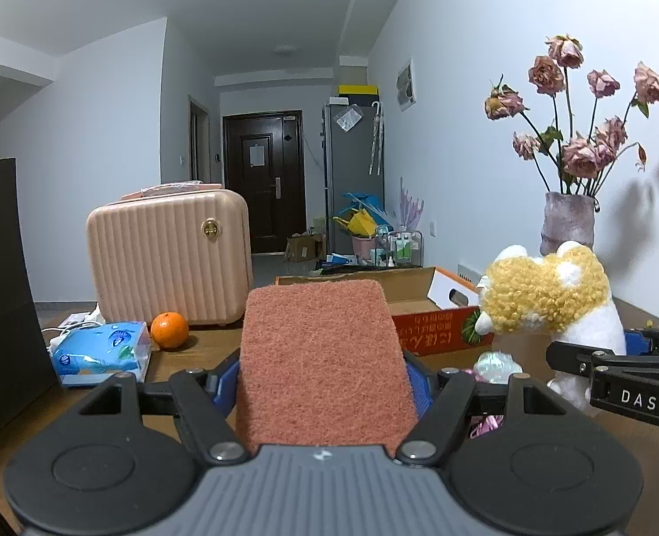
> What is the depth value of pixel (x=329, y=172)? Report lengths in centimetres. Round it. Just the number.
297
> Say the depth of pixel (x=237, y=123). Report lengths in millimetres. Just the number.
4331
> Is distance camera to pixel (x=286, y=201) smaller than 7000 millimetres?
yes
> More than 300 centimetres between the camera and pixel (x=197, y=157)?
yes
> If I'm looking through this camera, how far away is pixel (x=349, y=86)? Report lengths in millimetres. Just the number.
2920
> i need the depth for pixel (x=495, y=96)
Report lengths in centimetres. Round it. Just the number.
42
